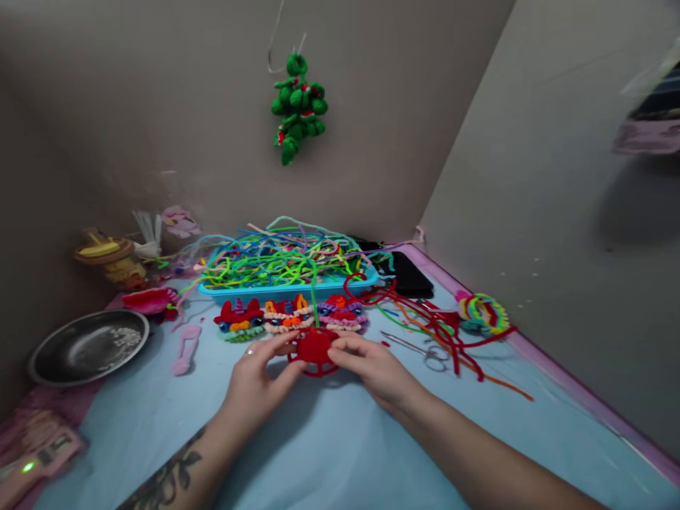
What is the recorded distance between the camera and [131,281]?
1.242 feet

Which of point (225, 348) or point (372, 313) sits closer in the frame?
point (225, 348)

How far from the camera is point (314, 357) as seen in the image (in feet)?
0.917

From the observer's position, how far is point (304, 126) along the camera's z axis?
35.8 cm

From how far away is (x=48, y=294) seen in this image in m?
0.378

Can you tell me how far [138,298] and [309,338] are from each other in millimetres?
327

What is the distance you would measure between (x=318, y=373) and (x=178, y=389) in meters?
0.207

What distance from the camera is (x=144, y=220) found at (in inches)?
17.89

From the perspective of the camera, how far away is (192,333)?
1.176 feet

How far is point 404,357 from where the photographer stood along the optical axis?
1.264 ft

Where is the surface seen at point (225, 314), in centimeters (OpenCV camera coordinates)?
(-20.1, 14.0, 35.9)

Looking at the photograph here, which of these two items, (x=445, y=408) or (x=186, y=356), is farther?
(x=186, y=356)

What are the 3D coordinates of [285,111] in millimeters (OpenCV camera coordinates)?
(-88, -304, 345)

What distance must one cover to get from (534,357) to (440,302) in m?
0.158

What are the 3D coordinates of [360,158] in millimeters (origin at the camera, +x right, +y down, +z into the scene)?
(46, -322, 583)

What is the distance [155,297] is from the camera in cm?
35.6

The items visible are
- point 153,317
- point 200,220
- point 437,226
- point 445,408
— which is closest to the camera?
point 445,408

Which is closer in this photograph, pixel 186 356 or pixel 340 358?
pixel 340 358

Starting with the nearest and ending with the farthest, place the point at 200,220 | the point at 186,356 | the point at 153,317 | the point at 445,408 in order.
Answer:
the point at 445,408
the point at 186,356
the point at 153,317
the point at 200,220

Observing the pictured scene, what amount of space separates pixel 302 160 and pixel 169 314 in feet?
1.788

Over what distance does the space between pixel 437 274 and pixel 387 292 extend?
17.1 centimetres

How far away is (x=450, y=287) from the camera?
0.558 metres

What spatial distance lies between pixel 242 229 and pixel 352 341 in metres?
0.386
